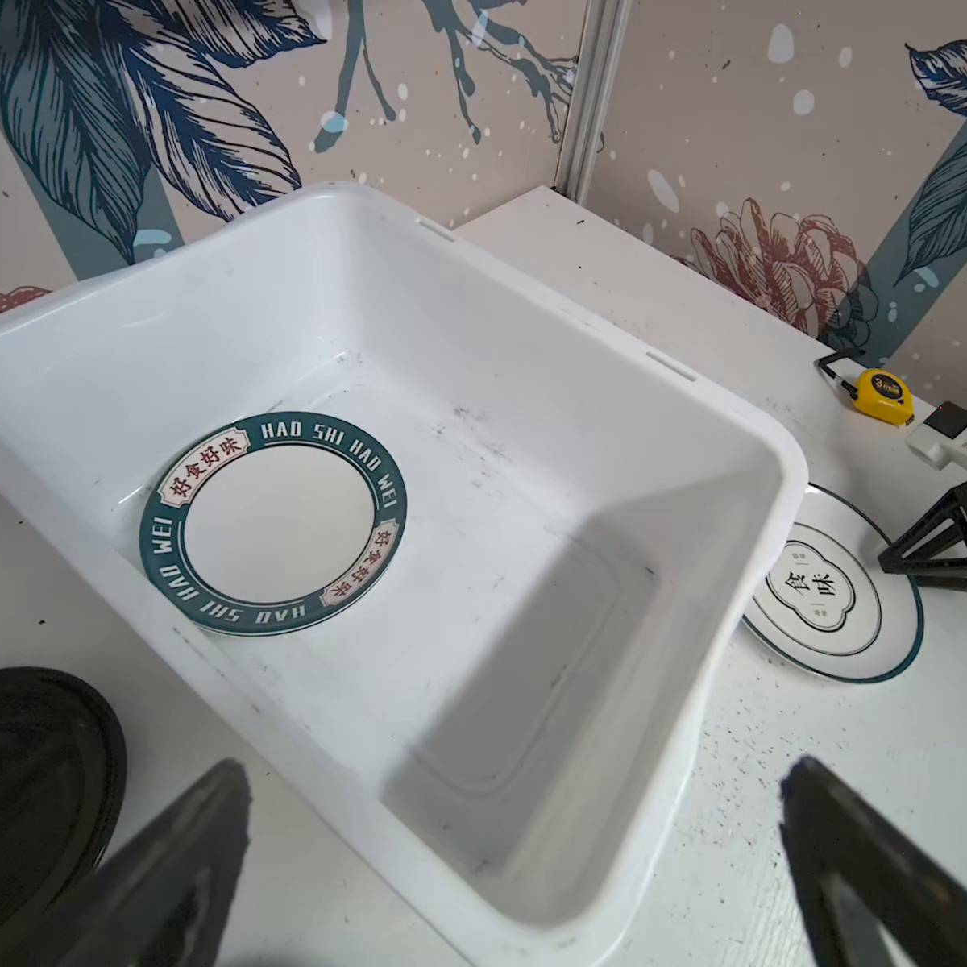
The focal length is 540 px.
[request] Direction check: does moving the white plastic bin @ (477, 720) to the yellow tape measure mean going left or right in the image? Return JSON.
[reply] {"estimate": "right"}
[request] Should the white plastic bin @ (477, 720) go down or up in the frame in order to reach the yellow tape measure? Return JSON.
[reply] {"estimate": "up"}
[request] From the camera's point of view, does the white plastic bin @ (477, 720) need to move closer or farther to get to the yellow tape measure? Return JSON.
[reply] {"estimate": "farther"}
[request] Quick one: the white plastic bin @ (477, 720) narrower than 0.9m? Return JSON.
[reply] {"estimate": true}
